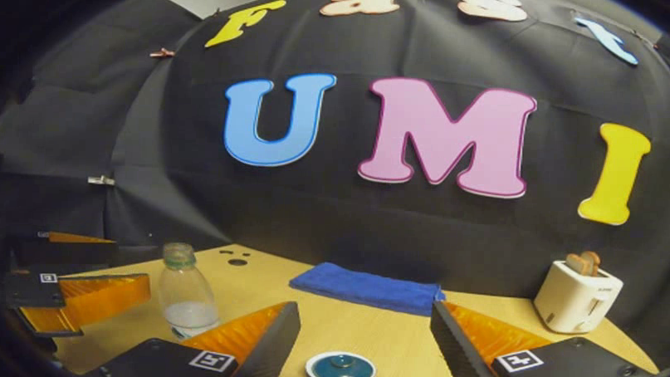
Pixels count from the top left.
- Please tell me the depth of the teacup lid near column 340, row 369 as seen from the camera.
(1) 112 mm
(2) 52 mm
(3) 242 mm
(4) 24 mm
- 3
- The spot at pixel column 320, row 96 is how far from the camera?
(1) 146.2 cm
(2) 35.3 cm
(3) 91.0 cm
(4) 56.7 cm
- 4
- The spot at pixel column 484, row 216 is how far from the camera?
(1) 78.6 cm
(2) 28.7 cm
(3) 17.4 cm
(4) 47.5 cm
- 4
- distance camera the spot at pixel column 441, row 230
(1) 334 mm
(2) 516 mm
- 2
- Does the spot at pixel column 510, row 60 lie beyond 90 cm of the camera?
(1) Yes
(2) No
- 2
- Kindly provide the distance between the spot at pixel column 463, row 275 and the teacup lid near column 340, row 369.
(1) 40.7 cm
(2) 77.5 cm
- 1
